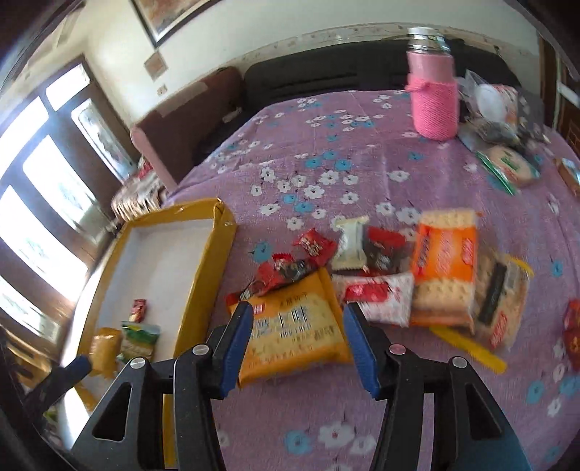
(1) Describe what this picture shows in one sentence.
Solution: A dark two-fingered gripper reaches over a table with a floral purple cover, where various snack packs lie beside an open box holding a few small items.
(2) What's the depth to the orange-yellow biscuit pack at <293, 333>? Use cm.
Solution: 15.4
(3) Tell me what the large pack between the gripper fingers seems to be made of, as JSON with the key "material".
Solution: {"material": "plastic film"}
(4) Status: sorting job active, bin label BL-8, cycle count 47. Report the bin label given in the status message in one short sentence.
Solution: The bin label is BL-8.
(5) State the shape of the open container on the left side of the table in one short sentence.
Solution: It is rectangular.
